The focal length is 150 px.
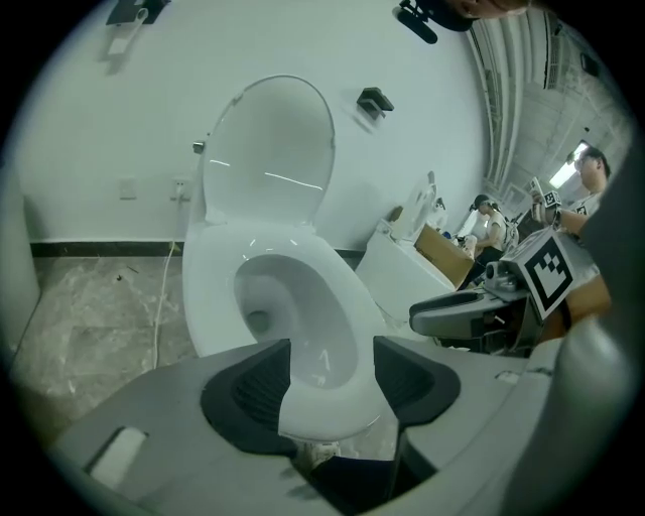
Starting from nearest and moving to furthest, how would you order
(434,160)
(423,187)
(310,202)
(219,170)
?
(219,170), (310,202), (423,187), (434,160)

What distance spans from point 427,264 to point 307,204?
92.1cm

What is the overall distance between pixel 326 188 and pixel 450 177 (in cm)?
203.8

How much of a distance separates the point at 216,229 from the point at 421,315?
0.374m

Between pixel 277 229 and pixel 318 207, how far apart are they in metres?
0.165

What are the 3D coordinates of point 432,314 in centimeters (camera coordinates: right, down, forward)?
(11.1, 5.9, 13.4)

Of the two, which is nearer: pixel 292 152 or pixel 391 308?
pixel 292 152

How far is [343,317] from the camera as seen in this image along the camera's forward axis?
318 millimetres

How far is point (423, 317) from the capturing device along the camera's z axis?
14.1 cm

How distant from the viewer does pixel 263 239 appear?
34.4cm

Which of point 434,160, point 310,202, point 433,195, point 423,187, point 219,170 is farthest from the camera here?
point 434,160

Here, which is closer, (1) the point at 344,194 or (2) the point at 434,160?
(1) the point at 344,194

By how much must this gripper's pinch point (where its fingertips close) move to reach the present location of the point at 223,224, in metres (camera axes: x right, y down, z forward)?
(-0.251, -0.135, 0.205)

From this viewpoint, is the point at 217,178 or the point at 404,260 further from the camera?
the point at 404,260

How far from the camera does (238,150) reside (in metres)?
0.280

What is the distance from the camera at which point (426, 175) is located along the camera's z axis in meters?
0.801

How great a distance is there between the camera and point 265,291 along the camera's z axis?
1.502ft

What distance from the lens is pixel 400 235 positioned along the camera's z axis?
884 millimetres

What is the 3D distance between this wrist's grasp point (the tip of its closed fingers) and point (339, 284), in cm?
25.2

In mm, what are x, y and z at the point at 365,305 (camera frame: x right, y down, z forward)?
(86, 105, 324)

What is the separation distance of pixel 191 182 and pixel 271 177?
41.3 centimetres

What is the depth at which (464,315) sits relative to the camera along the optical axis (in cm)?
11.0

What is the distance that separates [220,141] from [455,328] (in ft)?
1.647

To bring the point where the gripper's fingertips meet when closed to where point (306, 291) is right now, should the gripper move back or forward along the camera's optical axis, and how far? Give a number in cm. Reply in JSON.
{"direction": "forward", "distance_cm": 29.8}

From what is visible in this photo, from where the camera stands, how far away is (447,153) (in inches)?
44.92

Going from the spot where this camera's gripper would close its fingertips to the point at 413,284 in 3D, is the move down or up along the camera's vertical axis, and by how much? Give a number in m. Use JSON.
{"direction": "down", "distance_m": 0.111}

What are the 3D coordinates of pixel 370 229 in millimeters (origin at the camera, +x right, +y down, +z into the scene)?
(388, -260, 1301)
